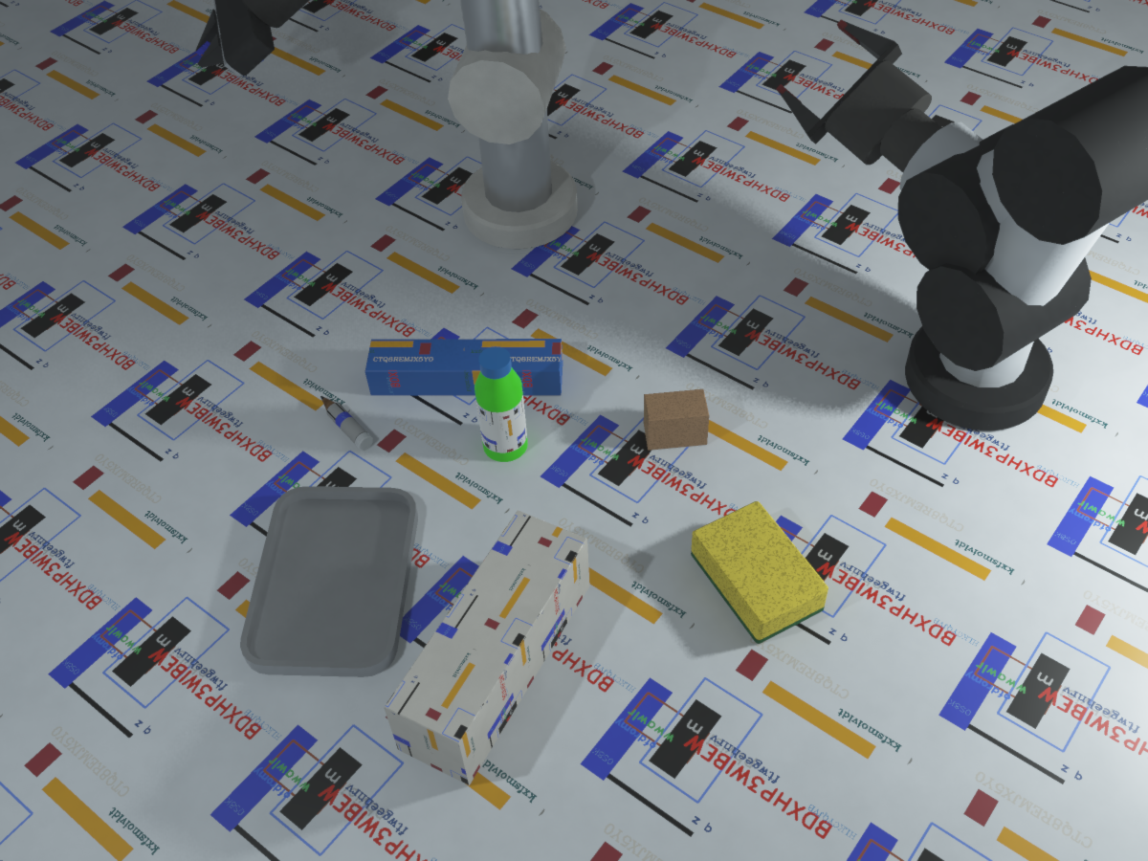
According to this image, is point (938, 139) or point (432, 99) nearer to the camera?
point (938, 139)

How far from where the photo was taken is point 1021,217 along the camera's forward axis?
1040mm

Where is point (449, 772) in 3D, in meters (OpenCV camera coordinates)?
(-0.104, 0.284, 1.019)

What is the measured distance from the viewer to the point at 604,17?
175.2 centimetres

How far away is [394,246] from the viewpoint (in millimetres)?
1454

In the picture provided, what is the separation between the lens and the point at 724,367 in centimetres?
131.0

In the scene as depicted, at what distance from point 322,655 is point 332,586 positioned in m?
0.073

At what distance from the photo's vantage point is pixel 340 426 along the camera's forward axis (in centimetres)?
126.2

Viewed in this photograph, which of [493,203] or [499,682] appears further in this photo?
[493,203]

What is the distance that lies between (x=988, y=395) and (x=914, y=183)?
0.766 feet

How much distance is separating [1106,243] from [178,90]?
120.8cm

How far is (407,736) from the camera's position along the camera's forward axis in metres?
1.005

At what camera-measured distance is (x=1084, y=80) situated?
161.4 cm

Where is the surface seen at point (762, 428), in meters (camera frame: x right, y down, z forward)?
(0.193, -0.002, 1.255)

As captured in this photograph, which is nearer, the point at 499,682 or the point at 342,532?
the point at 499,682

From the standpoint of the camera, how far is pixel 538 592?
1.046m

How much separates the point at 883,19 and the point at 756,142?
0.337 meters

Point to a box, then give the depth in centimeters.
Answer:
(458, 365), 127.3 centimeters
